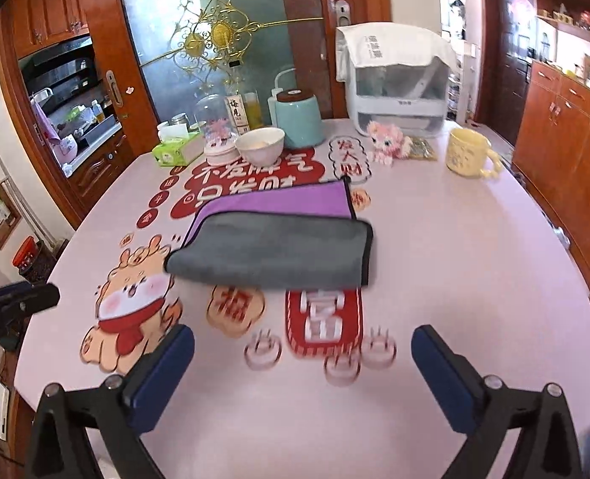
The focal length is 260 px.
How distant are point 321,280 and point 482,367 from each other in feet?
0.767

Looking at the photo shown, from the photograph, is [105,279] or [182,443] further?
[105,279]

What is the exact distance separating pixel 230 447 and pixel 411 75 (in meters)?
0.752

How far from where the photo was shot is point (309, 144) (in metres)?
0.593

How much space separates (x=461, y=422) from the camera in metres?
0.057

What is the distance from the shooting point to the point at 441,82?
469 mm

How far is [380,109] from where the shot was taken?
1.766 ft

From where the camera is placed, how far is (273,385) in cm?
25.1

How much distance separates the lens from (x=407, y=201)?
426mm

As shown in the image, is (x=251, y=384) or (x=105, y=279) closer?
(x=251, y=384)

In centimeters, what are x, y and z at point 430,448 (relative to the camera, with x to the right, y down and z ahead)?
(13.8, 21.2, 17.0)

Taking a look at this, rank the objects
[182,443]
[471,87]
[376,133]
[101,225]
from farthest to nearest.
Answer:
[471,87] → [101,225] → [376,133] → [182,443]

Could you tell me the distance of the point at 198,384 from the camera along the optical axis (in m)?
0.258

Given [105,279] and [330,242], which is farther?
[105,279]

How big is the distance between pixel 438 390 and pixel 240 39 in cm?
85.6

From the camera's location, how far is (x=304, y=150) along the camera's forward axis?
1.968 ft

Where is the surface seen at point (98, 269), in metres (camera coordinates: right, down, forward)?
(-0.413, 0.057, 0.425)

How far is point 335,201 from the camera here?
44.2 centimetres

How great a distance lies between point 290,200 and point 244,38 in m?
0.559

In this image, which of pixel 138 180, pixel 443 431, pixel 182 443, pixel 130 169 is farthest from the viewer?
pixel 130 169

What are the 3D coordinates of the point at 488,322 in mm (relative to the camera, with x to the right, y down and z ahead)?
(248, 104, 250)

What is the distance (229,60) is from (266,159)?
404 millimetres

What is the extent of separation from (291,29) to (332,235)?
0.633 m
